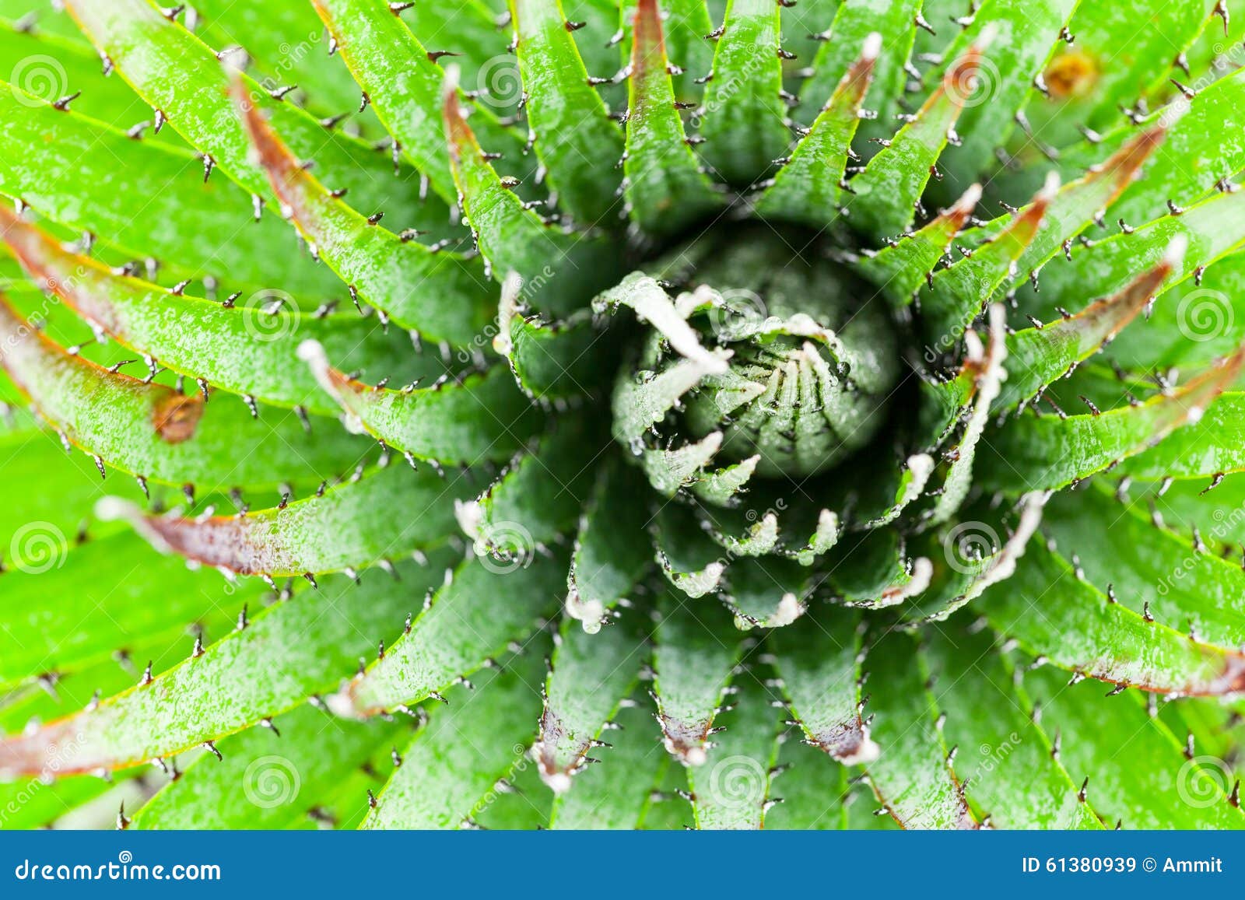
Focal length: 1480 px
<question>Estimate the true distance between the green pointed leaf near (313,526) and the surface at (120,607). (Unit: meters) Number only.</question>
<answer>0.04</answer>
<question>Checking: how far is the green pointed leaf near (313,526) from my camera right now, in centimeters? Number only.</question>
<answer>20</answer>
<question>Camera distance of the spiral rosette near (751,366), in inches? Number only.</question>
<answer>8</answer>
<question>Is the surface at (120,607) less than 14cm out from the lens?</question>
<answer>no</answer>
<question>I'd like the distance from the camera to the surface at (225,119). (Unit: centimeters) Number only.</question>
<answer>20</answer>
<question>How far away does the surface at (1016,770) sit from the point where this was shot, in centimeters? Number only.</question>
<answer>22</answer>
